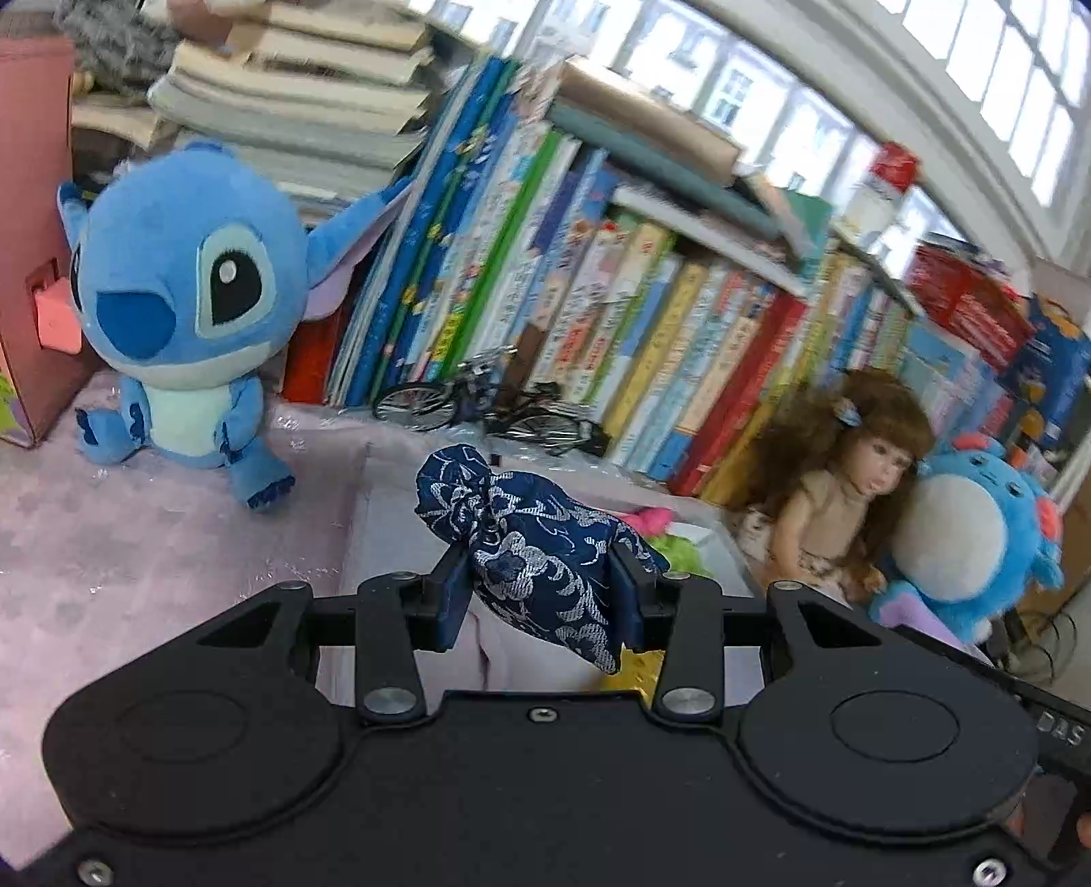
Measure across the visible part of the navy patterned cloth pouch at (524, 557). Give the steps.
Real size ≈ 3.9 cm
Edges: (496, 614), (560, 487)
Size in the image = √((560 - 496)² + (614 - 487)²) = 142 px
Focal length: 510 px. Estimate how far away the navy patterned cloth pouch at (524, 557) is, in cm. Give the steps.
Depth = focal length × real size / size in the image = 510 × 3.9 / 142 = 14.0 cm
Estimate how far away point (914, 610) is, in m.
0.383
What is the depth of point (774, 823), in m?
0.036
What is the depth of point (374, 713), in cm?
5.4
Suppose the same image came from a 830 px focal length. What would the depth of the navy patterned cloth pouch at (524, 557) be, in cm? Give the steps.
Depth = focal length × real size / size in the image = 830 × 3.9 / 142 = 22.8 cm
